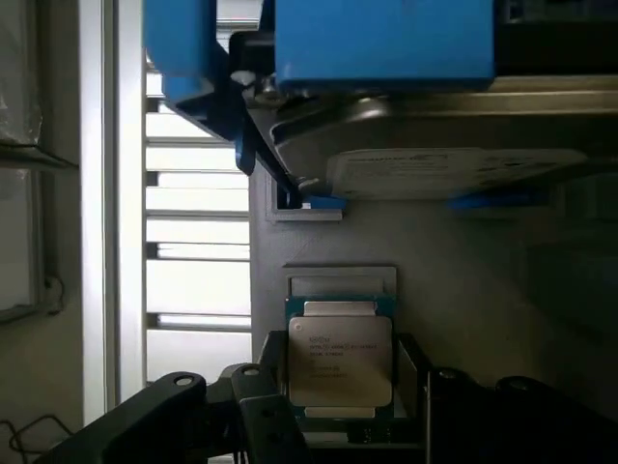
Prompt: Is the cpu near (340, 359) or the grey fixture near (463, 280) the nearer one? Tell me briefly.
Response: It's the cpu.

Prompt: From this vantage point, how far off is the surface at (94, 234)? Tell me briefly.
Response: Approximately 8.3 inches.

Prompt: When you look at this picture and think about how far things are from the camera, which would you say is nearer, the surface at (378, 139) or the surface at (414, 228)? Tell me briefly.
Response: The surface at (378, 139) is nearer the lens.

